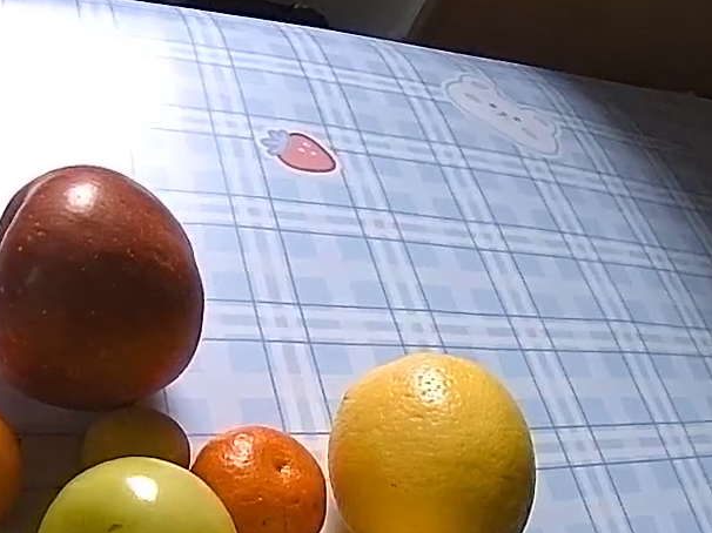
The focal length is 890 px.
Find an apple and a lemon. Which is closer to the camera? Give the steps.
Apple: pixel (134, 532), depth ~ 17.1 cm
Lemon: pixel (428, 447), depth ~ 21.2 cm
Comparison: 17.1 < 21.2
Closer: apple
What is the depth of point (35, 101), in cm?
29.3
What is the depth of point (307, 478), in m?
0.213
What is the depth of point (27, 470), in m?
0.209
